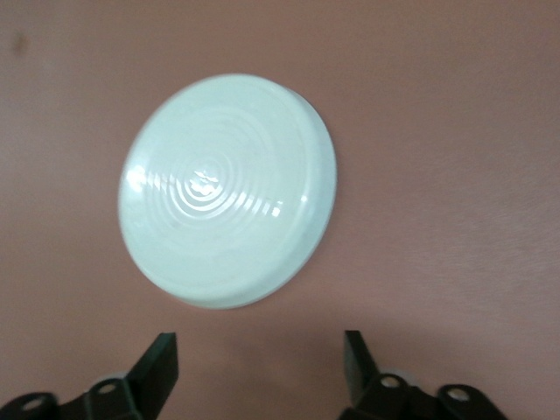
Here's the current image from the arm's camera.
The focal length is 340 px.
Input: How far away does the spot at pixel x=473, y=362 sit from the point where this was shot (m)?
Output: Close to 0.175 meters.
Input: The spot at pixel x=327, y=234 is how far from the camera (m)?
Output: It's 0.220 meters away.
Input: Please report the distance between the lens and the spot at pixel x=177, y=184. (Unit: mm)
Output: Close to 246 millimeters.
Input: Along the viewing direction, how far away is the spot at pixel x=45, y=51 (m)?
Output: It's roughly 0.391 meters from the lens.
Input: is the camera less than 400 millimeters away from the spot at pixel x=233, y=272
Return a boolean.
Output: True
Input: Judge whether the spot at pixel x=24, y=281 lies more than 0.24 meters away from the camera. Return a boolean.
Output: True
